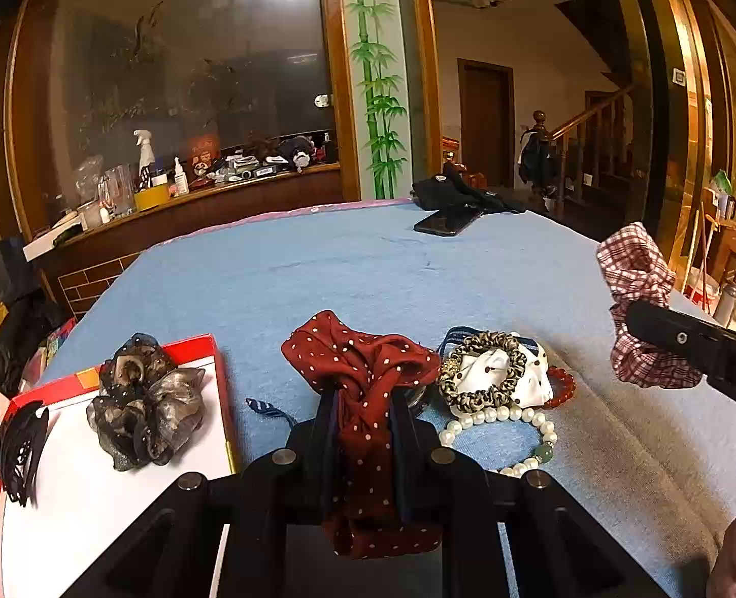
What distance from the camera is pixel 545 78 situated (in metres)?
3.38

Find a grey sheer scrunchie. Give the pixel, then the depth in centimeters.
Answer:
(145, 407), 14.7 centimeters

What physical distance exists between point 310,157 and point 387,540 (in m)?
0.86

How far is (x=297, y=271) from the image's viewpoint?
402 millimetres

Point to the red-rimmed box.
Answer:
(216, 377)

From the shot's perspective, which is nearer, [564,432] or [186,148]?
[564,432]

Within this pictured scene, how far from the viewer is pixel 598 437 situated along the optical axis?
153 mm

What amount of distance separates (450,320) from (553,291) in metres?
0.15

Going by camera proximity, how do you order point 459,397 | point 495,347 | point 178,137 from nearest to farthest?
1. point 459,397
2. point 495,347
3. point 178,137

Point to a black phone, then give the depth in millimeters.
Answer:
(447, 221), 538 millimeters

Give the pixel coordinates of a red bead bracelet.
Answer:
(564,385)

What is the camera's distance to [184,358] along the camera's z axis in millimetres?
226

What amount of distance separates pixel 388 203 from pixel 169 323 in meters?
0.52

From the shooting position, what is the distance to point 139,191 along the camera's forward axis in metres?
0.72

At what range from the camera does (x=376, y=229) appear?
0.53 meters

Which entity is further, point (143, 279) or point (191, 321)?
point (143, 279)

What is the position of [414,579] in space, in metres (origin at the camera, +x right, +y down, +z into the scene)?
(0.023, 0.132, 0.102)

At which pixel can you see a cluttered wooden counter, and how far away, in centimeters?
[191, 199], 70.5 centimeters

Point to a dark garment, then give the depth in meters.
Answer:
(460, 192), 0.629 meters

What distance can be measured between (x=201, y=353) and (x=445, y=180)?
0.59 m

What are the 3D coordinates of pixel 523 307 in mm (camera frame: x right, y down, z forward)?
(162, 8, 297)

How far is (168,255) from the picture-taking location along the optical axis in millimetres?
528

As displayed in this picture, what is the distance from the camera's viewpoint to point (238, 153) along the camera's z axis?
2.607 ft
